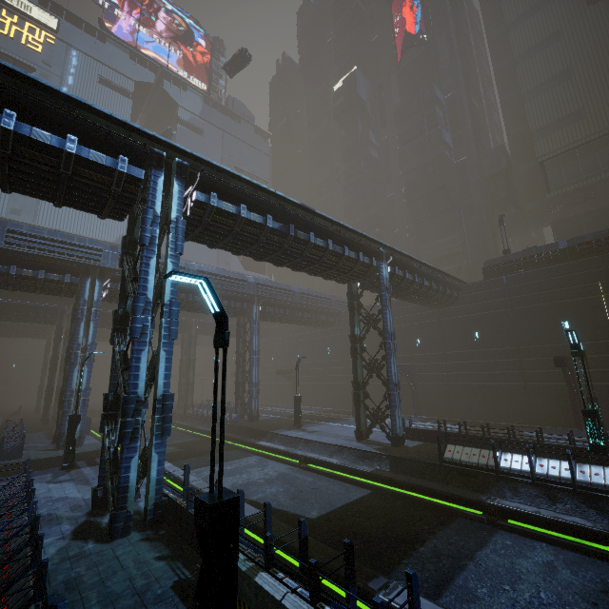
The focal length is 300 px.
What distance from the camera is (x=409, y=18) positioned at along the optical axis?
55.4 m

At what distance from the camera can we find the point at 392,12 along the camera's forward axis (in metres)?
57.5

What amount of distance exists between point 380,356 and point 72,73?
61.1 meters

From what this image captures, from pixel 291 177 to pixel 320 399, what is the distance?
56.8 meters

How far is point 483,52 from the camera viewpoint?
207ft

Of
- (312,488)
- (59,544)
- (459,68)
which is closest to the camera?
(59,544)

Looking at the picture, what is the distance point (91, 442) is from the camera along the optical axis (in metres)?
21.1

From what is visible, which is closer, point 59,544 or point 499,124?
point 59,544

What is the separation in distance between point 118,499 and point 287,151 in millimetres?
79698

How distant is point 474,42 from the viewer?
61750mm

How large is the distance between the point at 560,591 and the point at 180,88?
7676 centimetres

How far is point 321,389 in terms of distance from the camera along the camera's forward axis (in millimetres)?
39969

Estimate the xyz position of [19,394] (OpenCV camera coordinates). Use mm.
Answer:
(-56390, 17793, 60250)

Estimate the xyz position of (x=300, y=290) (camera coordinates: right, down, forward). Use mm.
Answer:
(-488, -1573, 34719)

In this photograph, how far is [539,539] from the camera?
31.4ft

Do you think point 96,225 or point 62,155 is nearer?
point 62,155

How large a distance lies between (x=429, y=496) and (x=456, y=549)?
3304 millimetres

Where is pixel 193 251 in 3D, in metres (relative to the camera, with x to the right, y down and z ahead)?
(-19.74, -9.40, 54.22)

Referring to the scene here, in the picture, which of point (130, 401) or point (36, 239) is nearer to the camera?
point (130, 401)

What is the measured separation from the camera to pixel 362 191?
178 feet

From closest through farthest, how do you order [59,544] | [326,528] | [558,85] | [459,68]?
[59,544] < [326,528] < [558,85] < [459,68]

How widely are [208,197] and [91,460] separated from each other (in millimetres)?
15341

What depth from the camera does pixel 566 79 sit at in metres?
37.5
